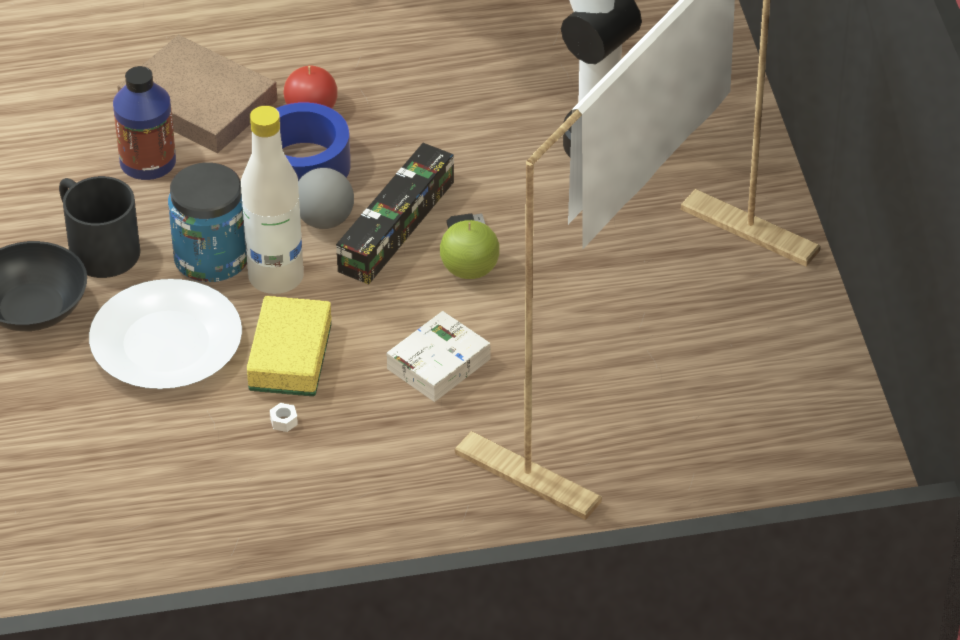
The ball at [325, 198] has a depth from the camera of 3.6 meters.
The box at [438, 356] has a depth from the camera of 3.4 meters.
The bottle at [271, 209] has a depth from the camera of 3.4 meters.
